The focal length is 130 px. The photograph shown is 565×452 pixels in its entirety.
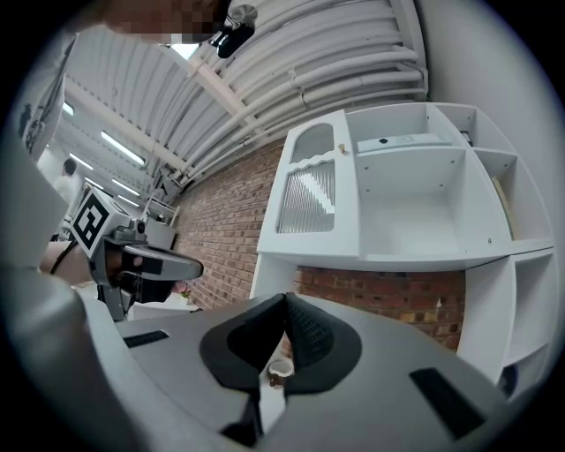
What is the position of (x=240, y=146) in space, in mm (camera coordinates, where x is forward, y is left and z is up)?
(1500, 544, 1000)

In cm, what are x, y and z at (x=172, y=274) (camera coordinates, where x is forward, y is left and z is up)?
(13.3, 13.9, -6.2)

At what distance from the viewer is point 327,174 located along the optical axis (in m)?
0.40

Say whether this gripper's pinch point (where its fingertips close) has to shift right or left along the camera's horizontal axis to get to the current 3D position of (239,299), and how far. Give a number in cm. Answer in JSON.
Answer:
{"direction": "left", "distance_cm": 29.5}

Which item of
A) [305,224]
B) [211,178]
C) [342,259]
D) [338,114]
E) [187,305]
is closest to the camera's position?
[342,259]

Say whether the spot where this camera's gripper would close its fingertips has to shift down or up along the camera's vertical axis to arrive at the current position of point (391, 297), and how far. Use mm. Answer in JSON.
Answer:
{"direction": "down", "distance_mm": 246}

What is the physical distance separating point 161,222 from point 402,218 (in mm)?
3190

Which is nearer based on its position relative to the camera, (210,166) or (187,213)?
(210,166)

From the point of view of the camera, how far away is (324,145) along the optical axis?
46.0 cm

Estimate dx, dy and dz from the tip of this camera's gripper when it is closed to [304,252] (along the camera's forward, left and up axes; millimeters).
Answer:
(227, -59, -15)

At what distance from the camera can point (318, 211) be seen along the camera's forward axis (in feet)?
1.22

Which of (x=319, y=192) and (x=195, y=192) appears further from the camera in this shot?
(x=195, y=192)

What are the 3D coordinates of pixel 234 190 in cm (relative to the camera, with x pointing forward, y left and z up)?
(142.5, 55.4, 39.5)

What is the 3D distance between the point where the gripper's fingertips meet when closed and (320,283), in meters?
0.58

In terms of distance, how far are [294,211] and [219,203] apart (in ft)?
4.53

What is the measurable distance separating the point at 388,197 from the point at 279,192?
49.0 centimetres

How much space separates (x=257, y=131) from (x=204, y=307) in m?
1.87

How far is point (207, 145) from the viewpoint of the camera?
152.2cm

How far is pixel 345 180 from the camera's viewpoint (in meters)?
0.34

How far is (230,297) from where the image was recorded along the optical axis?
87.2 centimetres

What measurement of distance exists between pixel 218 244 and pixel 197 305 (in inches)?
26.13

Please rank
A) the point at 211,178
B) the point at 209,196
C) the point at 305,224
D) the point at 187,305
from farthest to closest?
the point at 211,178, the point at 209,196, the point at 187,305, the point at 305,224

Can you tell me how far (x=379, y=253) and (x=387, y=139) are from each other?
424mm

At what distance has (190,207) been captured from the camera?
2.23 metres

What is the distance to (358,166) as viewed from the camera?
1.368 ft

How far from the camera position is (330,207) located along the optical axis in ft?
1.15

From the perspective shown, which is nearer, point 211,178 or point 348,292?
point 348,292
